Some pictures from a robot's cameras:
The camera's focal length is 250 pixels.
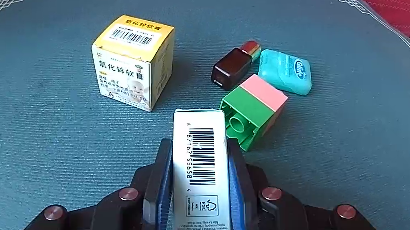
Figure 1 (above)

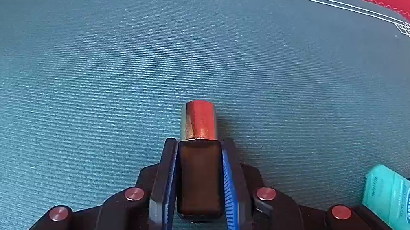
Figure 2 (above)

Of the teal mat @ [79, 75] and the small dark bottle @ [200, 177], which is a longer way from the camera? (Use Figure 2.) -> The teal mat
